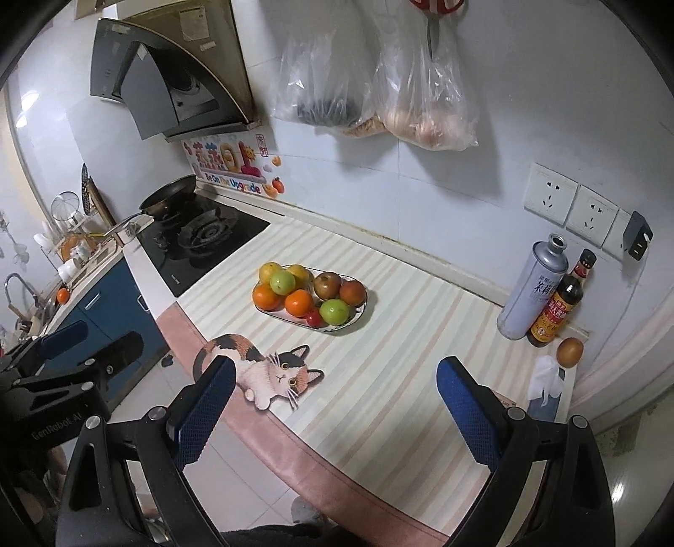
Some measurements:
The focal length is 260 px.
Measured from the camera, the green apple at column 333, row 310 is fifty-one centimetres away.
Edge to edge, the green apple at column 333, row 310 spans six centimetres.
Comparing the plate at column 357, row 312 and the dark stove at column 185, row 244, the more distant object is the dark stove.
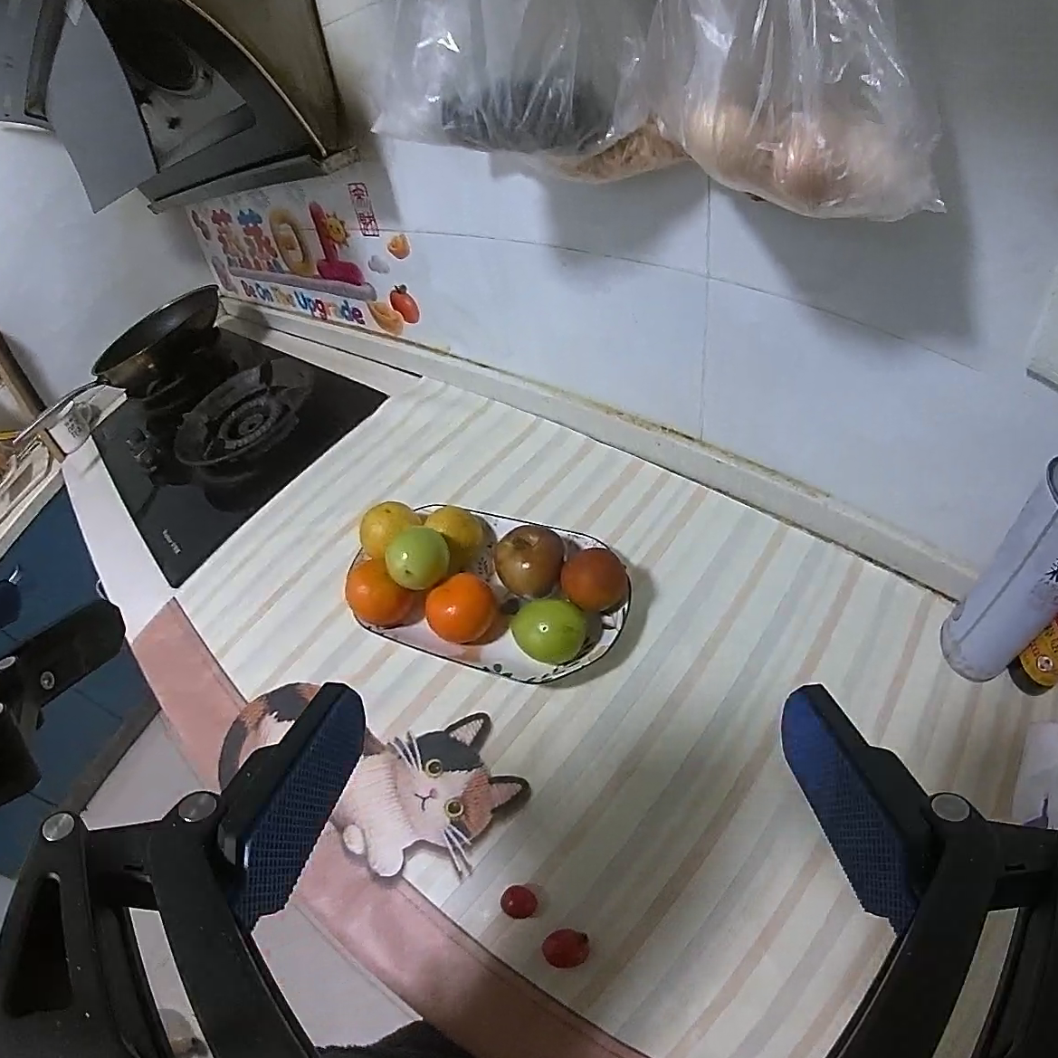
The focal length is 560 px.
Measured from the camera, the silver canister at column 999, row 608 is thirty-four centimetres away.
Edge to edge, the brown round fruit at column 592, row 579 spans five centimetres.
